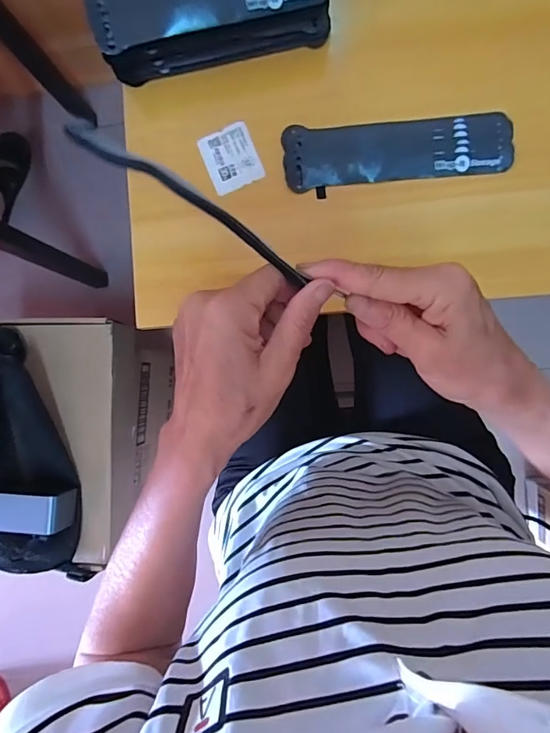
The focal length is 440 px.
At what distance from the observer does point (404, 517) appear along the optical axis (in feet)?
0.962

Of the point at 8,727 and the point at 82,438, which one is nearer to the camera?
the point at 8,727

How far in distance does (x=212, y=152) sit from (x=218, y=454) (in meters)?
0.312

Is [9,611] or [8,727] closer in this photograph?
[8,727]

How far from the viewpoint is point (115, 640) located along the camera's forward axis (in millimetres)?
287

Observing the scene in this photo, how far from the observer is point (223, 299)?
21.7cm

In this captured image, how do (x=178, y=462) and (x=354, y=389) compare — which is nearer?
(x=178, y=462)

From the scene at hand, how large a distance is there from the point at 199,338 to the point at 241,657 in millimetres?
154

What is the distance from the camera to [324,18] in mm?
389

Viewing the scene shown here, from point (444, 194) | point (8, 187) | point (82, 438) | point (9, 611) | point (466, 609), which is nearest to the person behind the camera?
point (466, 609)

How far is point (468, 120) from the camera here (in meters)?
0.389

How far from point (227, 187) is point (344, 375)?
26.6 centimetres

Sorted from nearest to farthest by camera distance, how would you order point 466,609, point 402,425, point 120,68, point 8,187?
point 466,609 → point 120,68 → point 402,425 → point 8,187

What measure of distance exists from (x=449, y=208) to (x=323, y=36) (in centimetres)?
20.3

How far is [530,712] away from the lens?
0.141 meters

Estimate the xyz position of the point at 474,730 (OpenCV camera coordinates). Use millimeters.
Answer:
(69, 125, 150)

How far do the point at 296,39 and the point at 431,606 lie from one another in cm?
45.6

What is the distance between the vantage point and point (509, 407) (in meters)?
0.229

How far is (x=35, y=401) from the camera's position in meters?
0.553

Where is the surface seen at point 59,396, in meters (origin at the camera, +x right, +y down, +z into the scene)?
(-0.287, 0.040, 0.580)

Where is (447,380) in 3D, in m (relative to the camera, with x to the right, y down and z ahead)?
(0.093, 0.007, 0.234)

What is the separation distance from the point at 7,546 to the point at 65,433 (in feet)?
0.487

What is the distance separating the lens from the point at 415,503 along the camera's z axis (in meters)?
0.316
